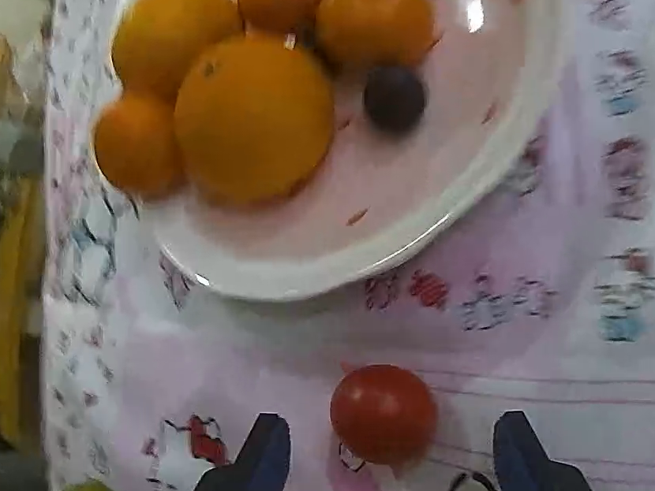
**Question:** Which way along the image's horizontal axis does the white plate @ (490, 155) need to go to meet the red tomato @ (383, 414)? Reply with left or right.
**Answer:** left

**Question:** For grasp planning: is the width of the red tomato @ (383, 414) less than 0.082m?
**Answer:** Yes

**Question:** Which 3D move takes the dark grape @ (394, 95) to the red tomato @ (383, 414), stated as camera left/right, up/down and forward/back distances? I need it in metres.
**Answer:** 0.003 left; 0.103 down; 0.018 back

